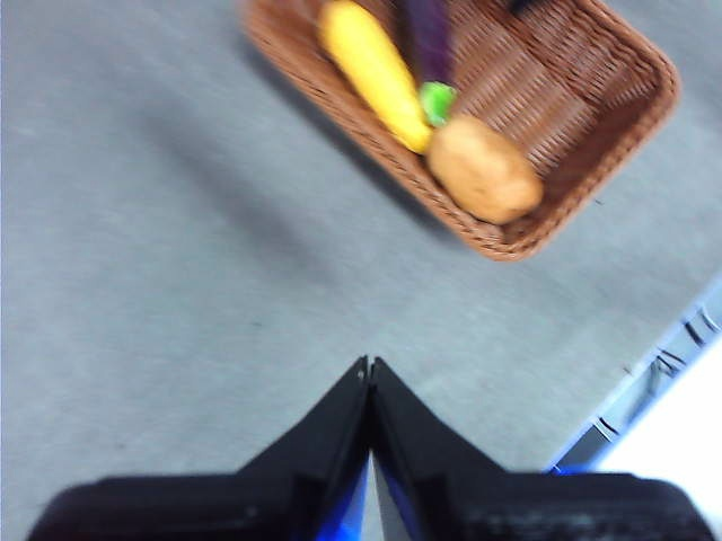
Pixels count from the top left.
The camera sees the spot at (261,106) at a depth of 51.8 centimeters.
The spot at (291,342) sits 45.1 centimeters from the camera.
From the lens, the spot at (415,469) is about 7.8 centimeters away.
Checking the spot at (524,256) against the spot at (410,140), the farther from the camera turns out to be the spot at (410,140).
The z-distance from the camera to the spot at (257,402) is 43.5 centimeters.
